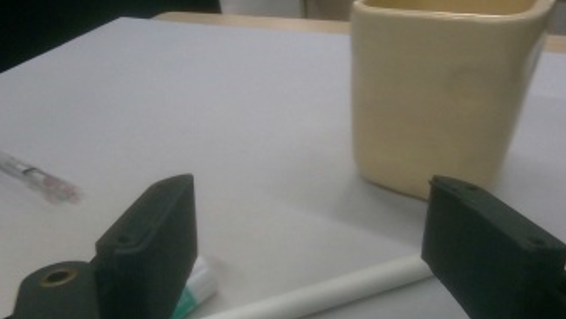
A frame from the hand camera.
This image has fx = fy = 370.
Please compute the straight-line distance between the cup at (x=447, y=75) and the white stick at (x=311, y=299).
0.121 m
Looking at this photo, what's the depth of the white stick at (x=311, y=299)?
0.173 m
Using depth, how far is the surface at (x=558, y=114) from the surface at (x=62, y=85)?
0.493 m
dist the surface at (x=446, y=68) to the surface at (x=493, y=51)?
0.019 m
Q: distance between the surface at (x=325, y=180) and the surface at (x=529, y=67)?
0.129 m
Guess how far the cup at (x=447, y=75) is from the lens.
0.170 m
